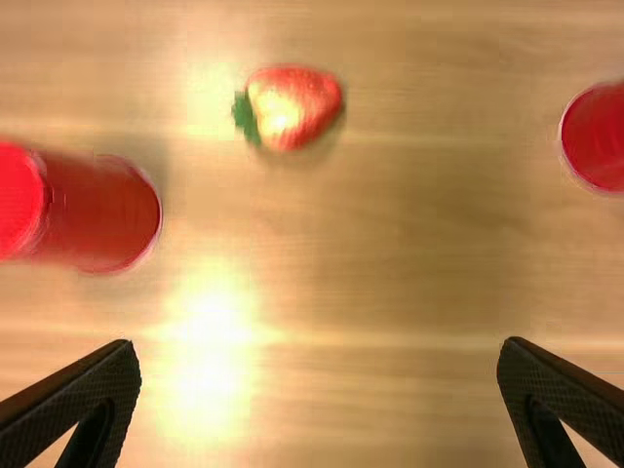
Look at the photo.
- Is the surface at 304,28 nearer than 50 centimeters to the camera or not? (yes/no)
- Yes.
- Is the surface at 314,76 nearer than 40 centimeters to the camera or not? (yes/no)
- Yes.
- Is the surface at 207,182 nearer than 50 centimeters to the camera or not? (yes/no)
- Yes.
